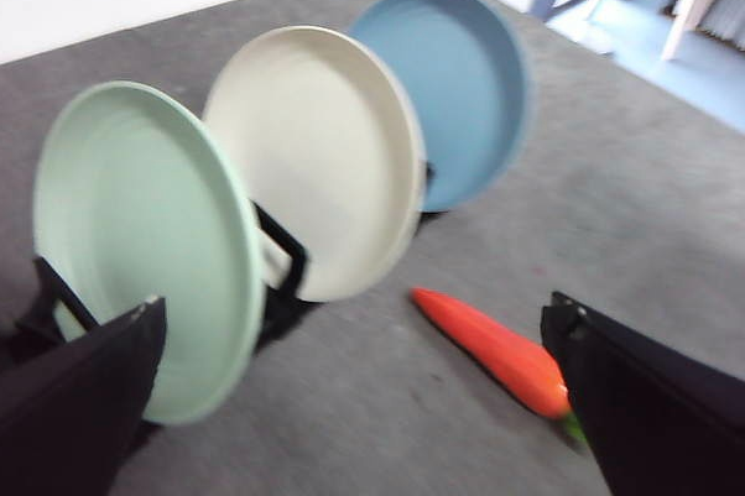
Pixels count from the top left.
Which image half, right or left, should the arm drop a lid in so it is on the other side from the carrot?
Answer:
Left.
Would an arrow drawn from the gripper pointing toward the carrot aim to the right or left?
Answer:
Right.
